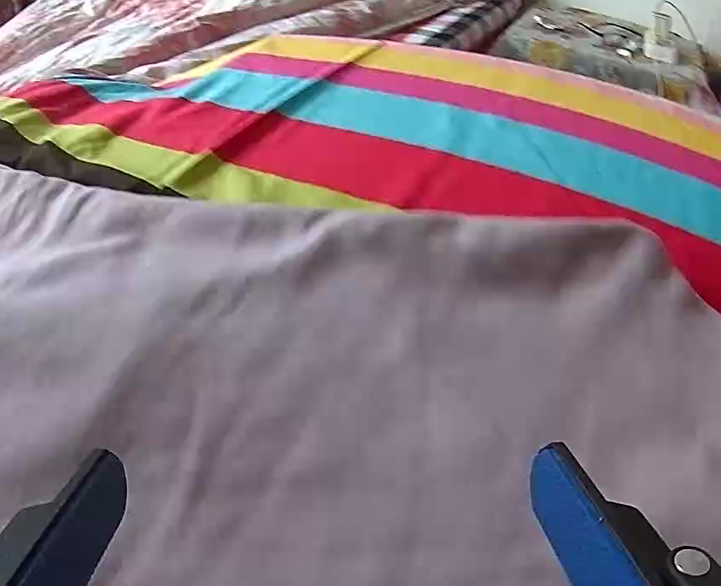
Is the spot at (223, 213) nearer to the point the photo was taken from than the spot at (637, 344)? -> No
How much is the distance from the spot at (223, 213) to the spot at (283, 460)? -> Roughly 140 mm in a straight line.
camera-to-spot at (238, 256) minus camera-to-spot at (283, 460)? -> I'd say 69 mm.
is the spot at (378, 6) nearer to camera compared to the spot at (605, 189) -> No
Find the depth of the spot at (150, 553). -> I'd say 159 mm.
